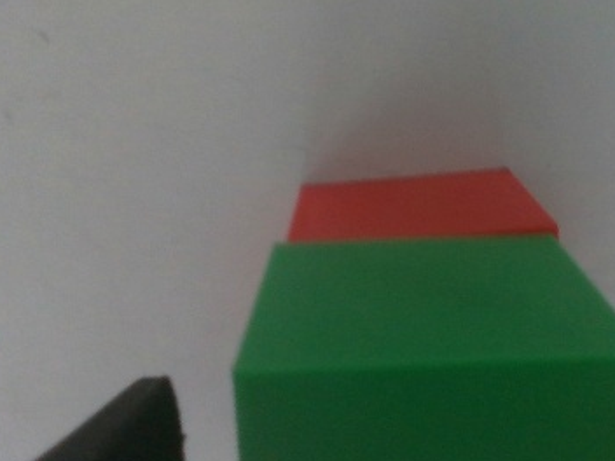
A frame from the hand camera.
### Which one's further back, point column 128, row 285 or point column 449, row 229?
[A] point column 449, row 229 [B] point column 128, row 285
[B]

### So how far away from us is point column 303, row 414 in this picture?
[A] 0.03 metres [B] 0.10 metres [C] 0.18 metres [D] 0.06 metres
[B]

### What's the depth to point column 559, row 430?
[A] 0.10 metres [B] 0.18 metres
[A]

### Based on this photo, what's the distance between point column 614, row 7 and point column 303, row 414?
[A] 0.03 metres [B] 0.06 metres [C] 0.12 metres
[C]

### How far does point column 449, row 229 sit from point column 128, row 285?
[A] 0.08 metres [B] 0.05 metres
[A]

